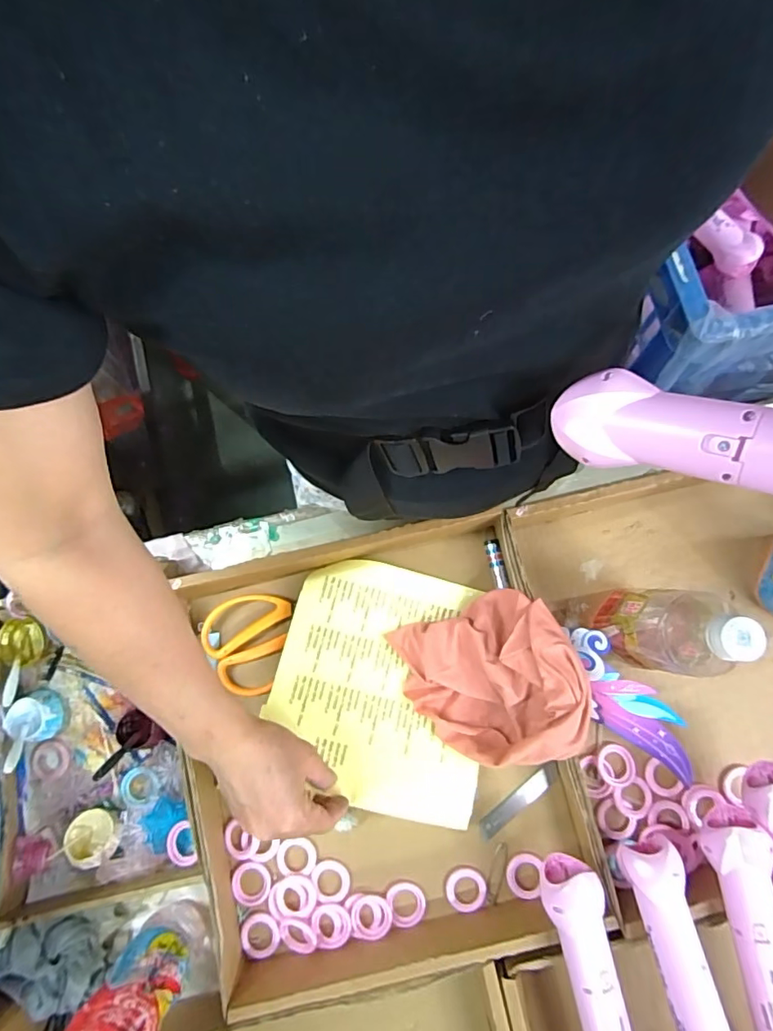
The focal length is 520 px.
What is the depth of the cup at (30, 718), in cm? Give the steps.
Opposite edges: (3, 718), (66, 717)
Physical span ≈ 6.2 cm
Span in pixels = √((66 - 3)² + (718 - 717)²) = 63 px
Distance = focal length × physical span / span in pixels = 520 × 6.2 / 63 = 51.2 cm
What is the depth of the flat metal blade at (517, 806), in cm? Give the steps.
Opposite edges: (481, 834), (555, 769)
Physical span ≈ 9.6 cm
Span in pixels = √((555 - 481)² + (834 - 769)²) = 98 px
Distance = focal length × physical span / span in pixels = 520 × 9.6 / 98 = 50.9 cm
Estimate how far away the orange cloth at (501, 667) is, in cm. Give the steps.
Opposite edges: (478, 595), (547, 762)
Physical span ≈ 17.0 cm
Span in pixels = √((547 - 478)² + (762 - 595)²) = 181 px
Distance = focal length × physical span / span in pixels = 520 × 17.0 / 181 = 48.8 cm
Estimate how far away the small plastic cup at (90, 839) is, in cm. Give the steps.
Opposite edges: (90, 808), (90, 869)
Physical span ≈ 5.7 cm
Span in pixels = 869 - 808 = 61 px
Distance = focal length × physical span / span in pixels = 520 × 5.7 / 61 = 48.6 cm
